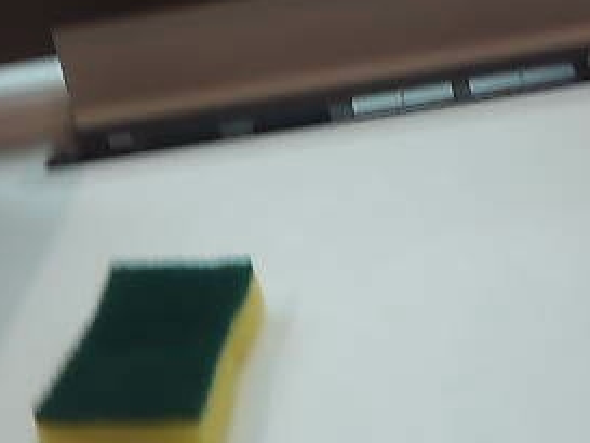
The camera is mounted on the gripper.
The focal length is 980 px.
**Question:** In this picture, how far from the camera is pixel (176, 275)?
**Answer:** That's 44.4 centimeters.

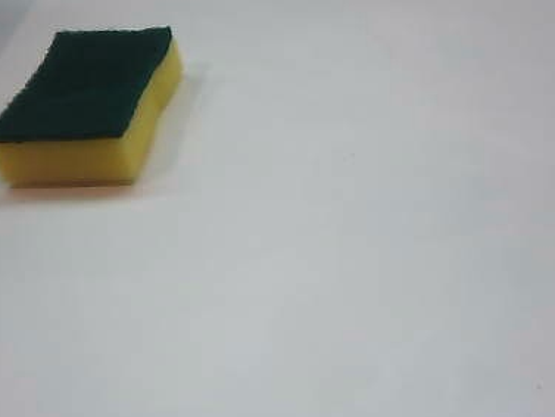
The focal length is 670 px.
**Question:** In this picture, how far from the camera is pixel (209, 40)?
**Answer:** That's 42.3 centimeters.

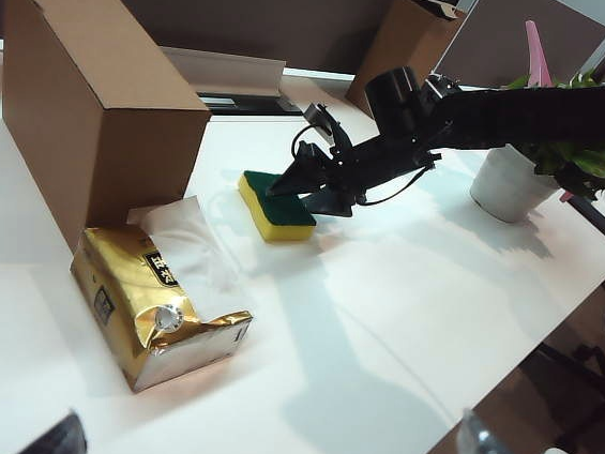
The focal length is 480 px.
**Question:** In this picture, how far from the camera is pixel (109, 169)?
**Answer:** That's 40.3 centimeters.

